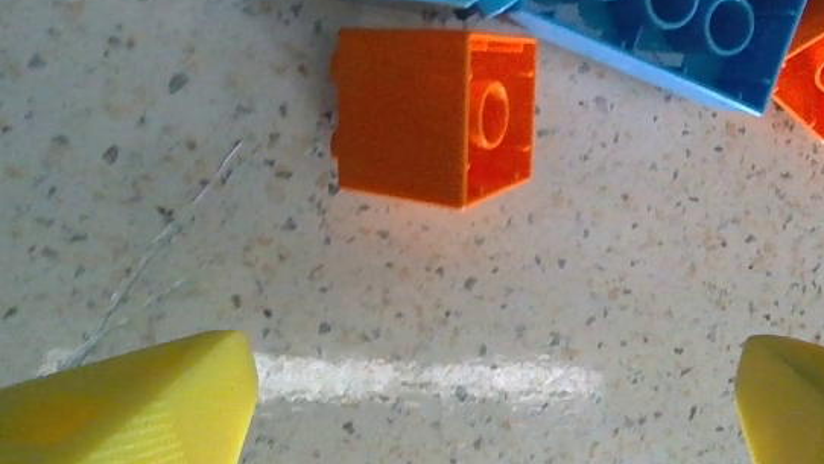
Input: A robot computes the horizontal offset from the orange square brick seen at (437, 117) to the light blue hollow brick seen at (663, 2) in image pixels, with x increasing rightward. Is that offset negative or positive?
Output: Positive
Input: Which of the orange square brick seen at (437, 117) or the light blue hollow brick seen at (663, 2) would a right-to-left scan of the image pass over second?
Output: The orange square brick
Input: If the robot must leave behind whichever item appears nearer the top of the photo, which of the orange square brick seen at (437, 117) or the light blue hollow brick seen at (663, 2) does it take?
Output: The orange square brick
